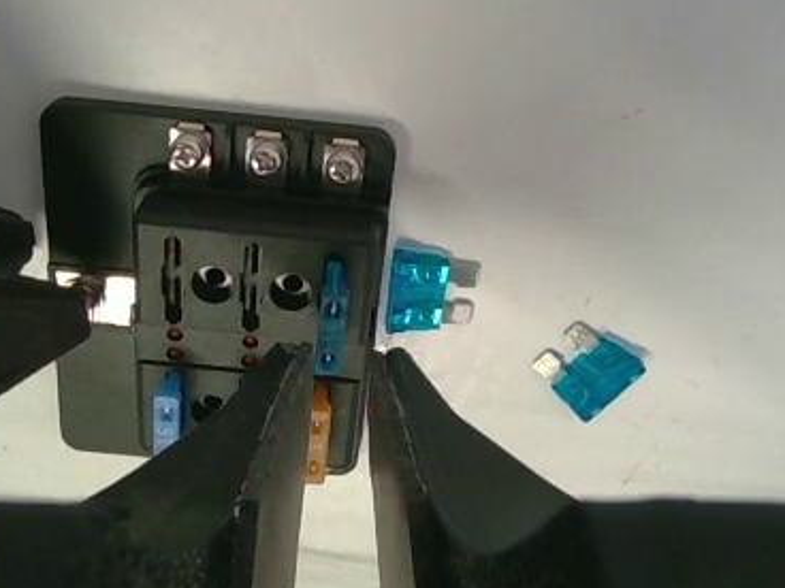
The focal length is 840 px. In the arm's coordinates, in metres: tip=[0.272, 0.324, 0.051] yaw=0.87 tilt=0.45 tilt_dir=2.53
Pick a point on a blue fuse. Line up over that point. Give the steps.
Blue fuse: pixel (600, 367)
Spot straight below the gripper: (327, 330)
Offset right in the image ~ 0.059 m
Offset up in the image ~ -0.020 m
Image right, in the arm's axes = (cos(yaw), sin(yaw)) = (cos(0.87), sin(0.87)) = (0.645, 0.764)
Image up, in the arm's axes = (-sin(yaw), cos(yaw)) = (-0.764, 0.645)
Move = offset right * image right + offset up * image up = 0.059 * (0.645, 0.764) + (-0.020) * (-0.764, 0.645) = (0.053, 0.032) m
Goal = tip + move = (0.272, 0.324) + (0.053, 0.032) = (0.325, 0.356) m
Distance to move = sqrt(0.053**2 + 0.032**2) = 0.062 m
Lined up already (within 0.02 m)? 0.062 >= 0.02, so no
